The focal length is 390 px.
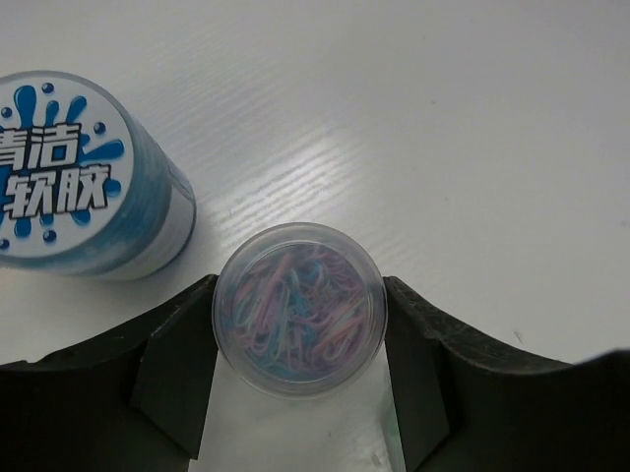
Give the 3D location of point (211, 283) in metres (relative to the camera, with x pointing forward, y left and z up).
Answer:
(0.134, 0.037, -0.015)

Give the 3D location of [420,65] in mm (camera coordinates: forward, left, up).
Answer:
(203, -55, 93)

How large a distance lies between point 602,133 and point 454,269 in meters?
0.113

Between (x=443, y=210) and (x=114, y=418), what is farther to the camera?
(x=443, y=210)

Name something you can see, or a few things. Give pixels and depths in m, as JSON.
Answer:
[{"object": "blue-labelled round tub", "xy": [69, 177], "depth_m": 0.117}]

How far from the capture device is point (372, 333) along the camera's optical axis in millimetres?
129

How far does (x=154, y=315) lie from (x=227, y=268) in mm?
35

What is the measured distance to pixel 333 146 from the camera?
0.194m

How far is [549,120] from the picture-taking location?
0.203 meters

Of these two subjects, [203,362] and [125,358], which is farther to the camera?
[203,362]

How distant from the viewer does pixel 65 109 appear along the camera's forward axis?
120mm

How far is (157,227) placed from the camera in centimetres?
13.8

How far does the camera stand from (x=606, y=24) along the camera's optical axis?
0.213 m

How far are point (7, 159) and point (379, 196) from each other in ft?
0.480

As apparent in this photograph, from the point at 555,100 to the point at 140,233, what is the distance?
0.215 m

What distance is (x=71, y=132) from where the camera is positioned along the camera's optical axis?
11.9 centimetres

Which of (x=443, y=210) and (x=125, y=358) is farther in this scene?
(x=443, y=210)

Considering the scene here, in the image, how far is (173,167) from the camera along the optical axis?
162 mm
